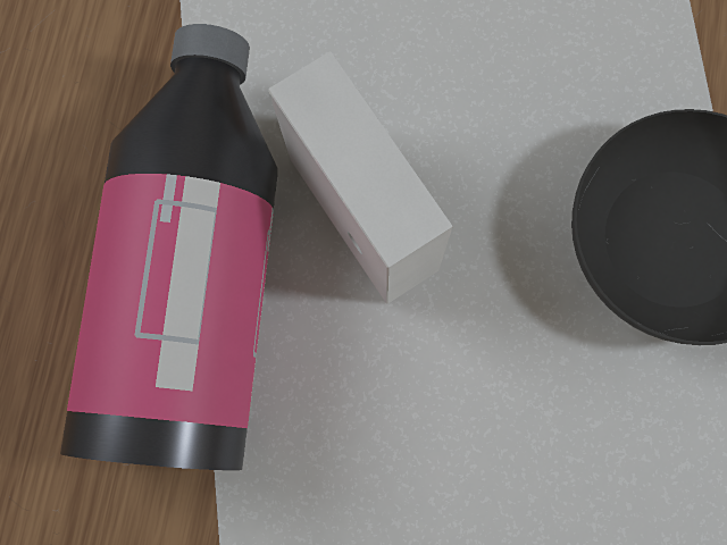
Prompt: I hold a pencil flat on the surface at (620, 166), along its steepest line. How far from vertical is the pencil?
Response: 53 degrees

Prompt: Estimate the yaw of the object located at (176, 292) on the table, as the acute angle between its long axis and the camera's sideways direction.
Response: 85 degrees

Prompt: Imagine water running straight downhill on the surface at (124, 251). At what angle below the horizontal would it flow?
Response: 23 degrees

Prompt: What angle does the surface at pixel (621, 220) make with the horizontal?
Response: 0 degrees

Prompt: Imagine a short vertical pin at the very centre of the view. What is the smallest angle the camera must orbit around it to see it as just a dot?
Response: 12 degrees

